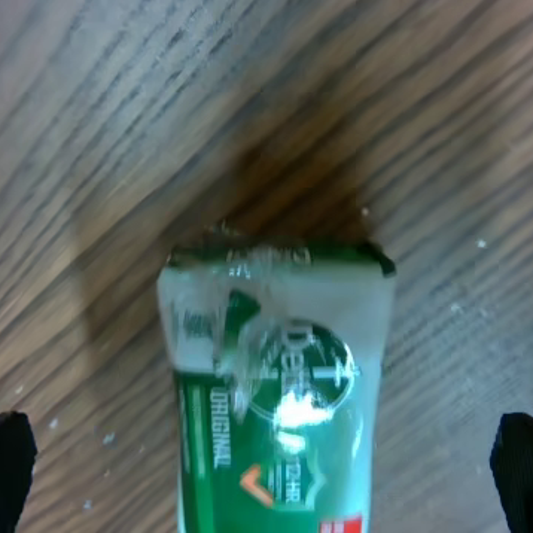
gap fingertips the green packet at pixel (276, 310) (centimetres) = 3
